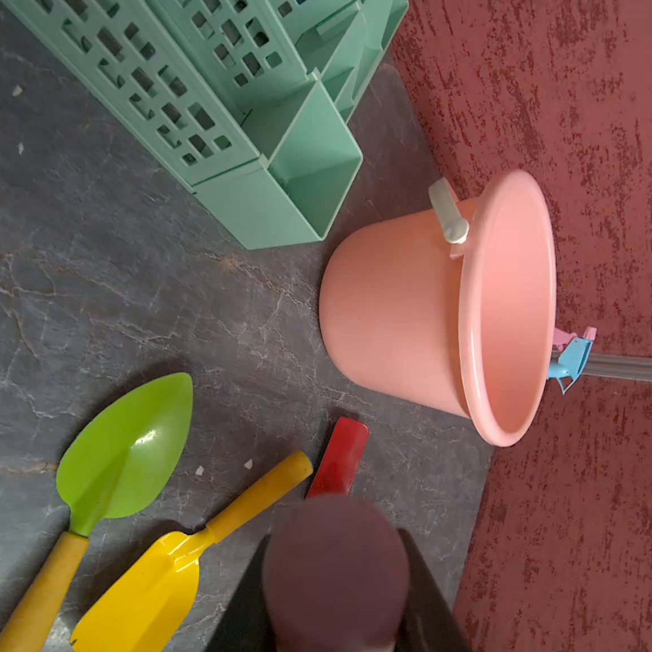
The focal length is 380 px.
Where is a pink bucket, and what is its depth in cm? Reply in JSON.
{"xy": [438, 315], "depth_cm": 28.0}
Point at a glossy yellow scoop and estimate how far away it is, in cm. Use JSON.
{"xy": [126, 627], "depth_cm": 26.2}
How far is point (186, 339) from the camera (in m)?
0.29
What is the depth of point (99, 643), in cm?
24.4
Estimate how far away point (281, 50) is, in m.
0.25
